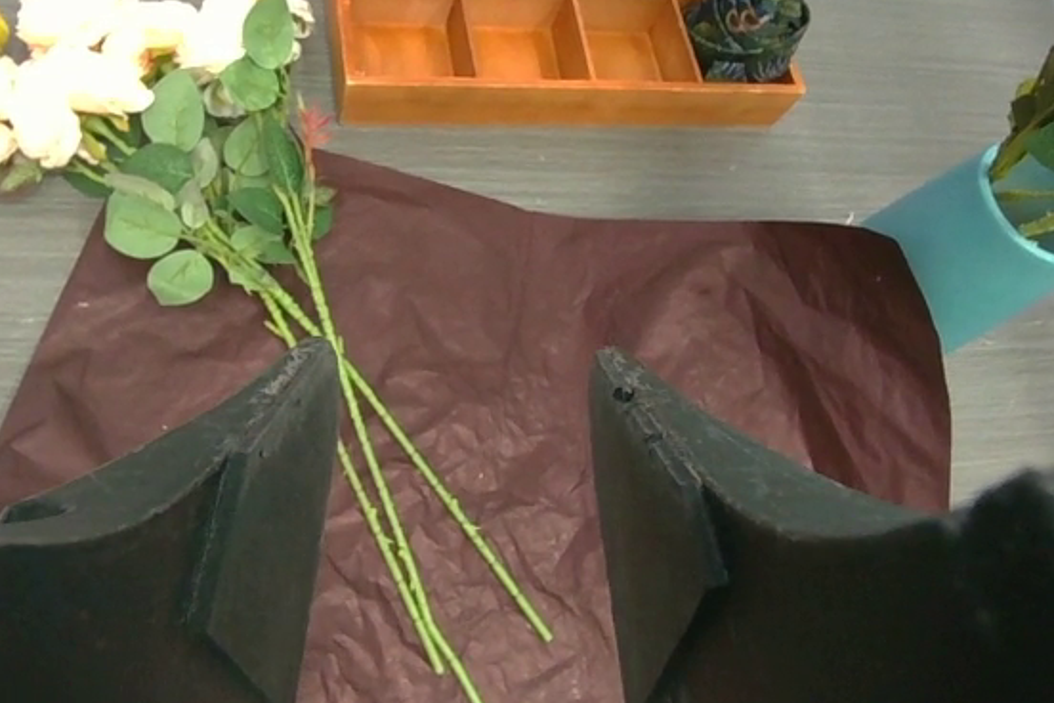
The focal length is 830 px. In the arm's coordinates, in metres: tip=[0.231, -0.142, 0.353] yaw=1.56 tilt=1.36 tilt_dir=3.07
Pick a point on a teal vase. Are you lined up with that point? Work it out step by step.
Teal vase: at (988, 272)
Spot straight below the gripper: (306, 580)
Gap right in the picture ~ 0.294 m
Gap up in the picture ~ 0.123 m
Picture right, in the arm's axes = (cos(yaw), sin(yaw)) = (cos(1.56), sin(1.56)) = (0.011, 1.000)
Picture up, in the arm's axes = (-sin(yaw), cos(yaw)) = (-1.000, 0.011)
Move = gap right * picture right + gap up * picture up = 0.294 * (0.011, 1.000) + 0.123 * (-1.000, 0.011) = (-0.120, 0.295) m
Goal = tip + move = (0.231, -0.142) + (-0.120, 0.295) = (0.111, 0.153) m
Length of the move = sqrt((-0.120)**2 + 0.295**2) = 0.318 m
Lined up (within 0.02 m)? 0.318 >= 0.02, so no
